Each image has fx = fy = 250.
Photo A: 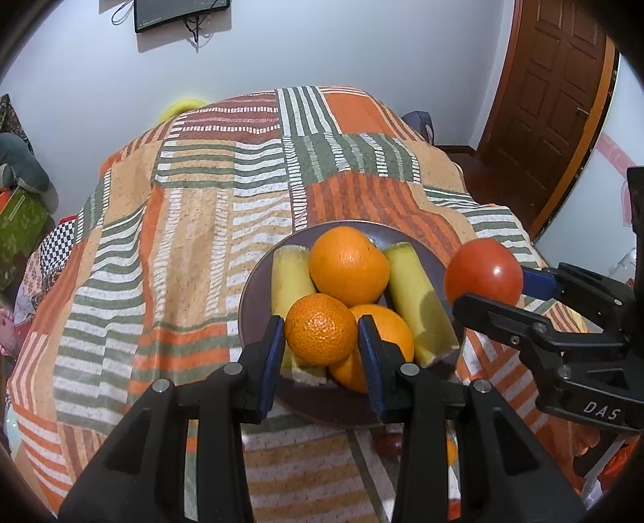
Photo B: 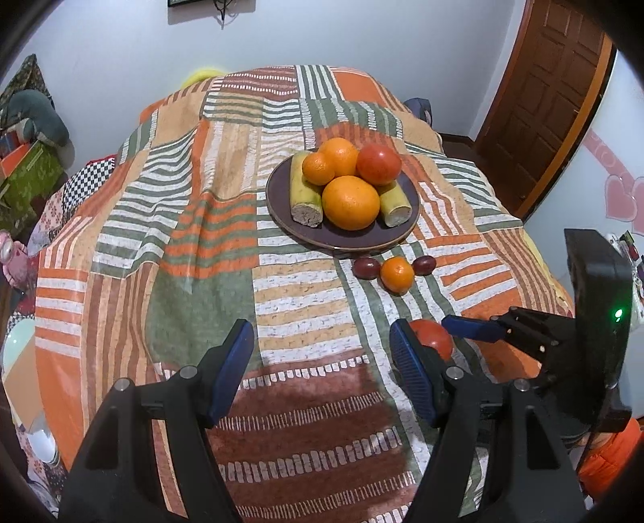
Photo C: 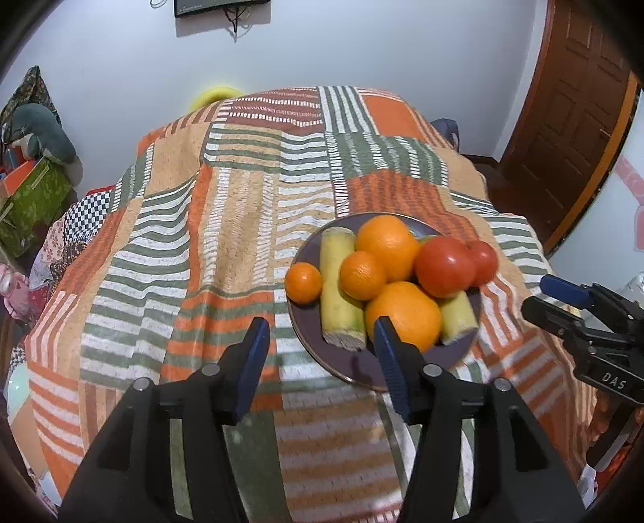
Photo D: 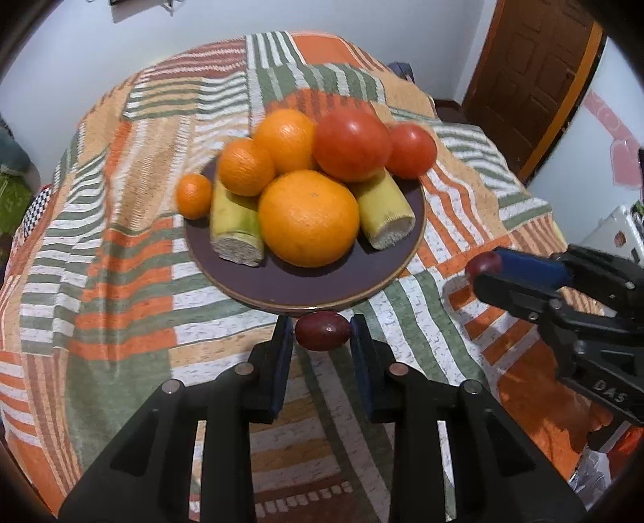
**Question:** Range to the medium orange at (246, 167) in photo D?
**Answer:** 132 millimeters or so.

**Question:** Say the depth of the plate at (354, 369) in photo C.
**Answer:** Its depth is about 181 millimeters.

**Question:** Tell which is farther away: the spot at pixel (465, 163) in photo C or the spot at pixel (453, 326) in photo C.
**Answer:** The spot at pixel (465, 163) in photo C is the more distant one.

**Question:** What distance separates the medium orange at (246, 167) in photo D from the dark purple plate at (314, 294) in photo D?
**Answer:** Approximately 86 millimeters.

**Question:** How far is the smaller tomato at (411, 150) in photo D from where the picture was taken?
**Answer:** It's roughly 160 millimeters from the lens.

